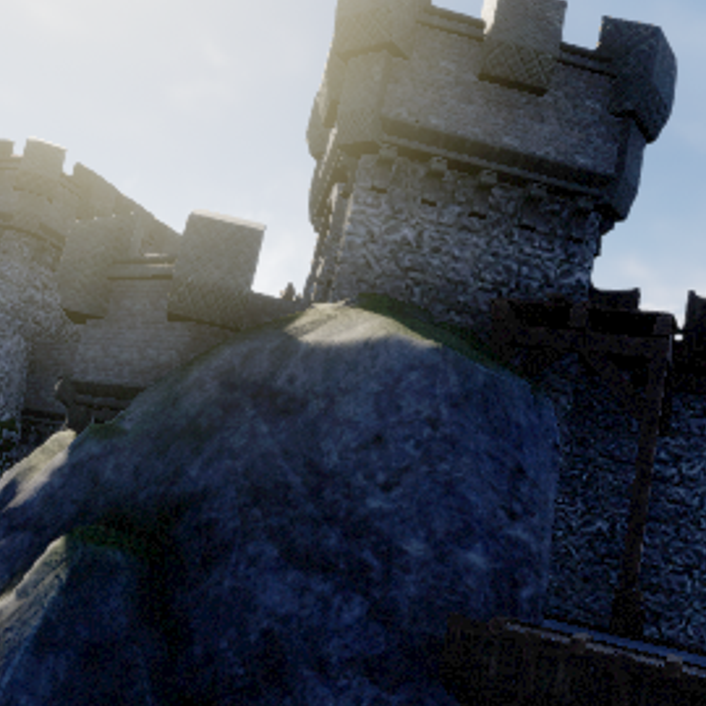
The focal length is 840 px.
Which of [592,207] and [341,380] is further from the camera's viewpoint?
[592,207]

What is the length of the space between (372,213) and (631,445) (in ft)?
22.6

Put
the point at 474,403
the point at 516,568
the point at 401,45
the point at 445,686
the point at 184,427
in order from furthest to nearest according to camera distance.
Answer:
1. the point at 401,45
2. the point at 184,427
3. the point at 474,403
4. the point at 516,568
5. the point at 445,686

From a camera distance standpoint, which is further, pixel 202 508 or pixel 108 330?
pixel 108 330

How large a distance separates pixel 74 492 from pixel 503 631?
6.49 metres

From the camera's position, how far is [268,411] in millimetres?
12750

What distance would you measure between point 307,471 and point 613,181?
29.6 ft

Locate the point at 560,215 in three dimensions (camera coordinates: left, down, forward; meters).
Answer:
(-4.09, -2.71, 16.74)

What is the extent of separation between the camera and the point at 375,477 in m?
11.3

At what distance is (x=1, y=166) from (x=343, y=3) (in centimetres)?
1838

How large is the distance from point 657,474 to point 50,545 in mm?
11405

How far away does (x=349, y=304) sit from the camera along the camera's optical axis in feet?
48.9

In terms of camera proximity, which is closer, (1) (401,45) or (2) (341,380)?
(2) (341,380)

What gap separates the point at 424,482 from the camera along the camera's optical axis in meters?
11.3

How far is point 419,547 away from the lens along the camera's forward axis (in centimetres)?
1084

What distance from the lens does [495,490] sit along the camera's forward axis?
453 inches

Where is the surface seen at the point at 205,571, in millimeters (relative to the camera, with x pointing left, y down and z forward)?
(1964, 2885, 10969)

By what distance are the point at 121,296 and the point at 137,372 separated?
1.82 metres

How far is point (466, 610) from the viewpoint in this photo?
10.5m

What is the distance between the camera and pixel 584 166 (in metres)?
16.4

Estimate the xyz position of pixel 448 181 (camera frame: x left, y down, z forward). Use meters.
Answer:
(-1.84, -3.34, 16.45)

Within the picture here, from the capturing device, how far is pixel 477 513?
11184mm

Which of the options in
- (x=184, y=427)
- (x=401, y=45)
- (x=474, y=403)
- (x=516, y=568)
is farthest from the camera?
(x=401, y=45)
